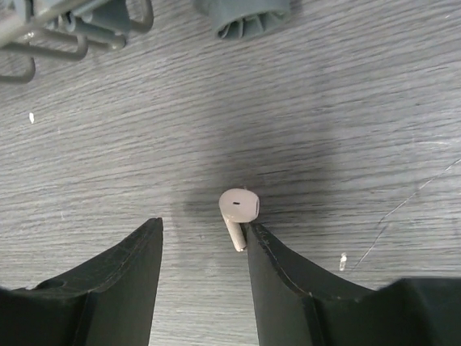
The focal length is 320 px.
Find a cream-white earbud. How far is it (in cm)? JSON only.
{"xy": [238, 202], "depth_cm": 14.6}
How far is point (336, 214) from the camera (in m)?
0.135
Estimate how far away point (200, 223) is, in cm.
16.1
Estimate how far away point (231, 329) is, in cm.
17.2
